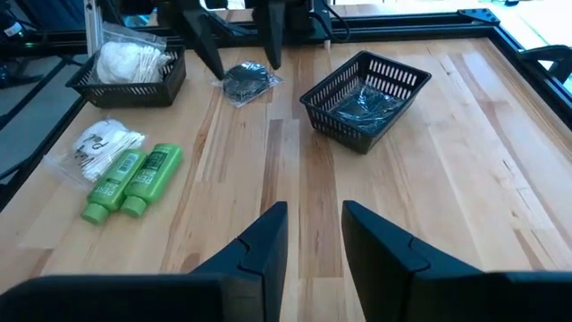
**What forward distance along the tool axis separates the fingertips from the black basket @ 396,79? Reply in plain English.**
In the gripper's forward direction, the gap from the tips to the black basket @ 396,79 measures 34.4 centimetres.

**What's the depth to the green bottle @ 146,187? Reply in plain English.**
The camera sees the green bottle @ 146,187 at a depth of 32.9 centimetres.

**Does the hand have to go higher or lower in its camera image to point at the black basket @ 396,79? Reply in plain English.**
To face the black basket @ 396,79 head-on, the arm should shift in its camera frame up.

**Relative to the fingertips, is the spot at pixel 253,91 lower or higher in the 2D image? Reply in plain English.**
The spot at pixel 253,91 is higher in the 2D image.

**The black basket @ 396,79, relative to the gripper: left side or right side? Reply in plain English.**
The side of the gripper that the black basket @ 396,79 is on is the right.

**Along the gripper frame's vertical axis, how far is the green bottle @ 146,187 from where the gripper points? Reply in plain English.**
The up/down move of the end effector in its own frame that lines it up with the green bottle @ 146,187 is 8.8 centimetres down.

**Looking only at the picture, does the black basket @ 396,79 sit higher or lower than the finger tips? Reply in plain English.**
The black basket @ 396,79 is higher in the picture.

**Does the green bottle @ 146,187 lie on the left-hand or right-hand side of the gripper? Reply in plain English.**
With the gripper as reference, the green bottle @ 146,187 sits to the left.

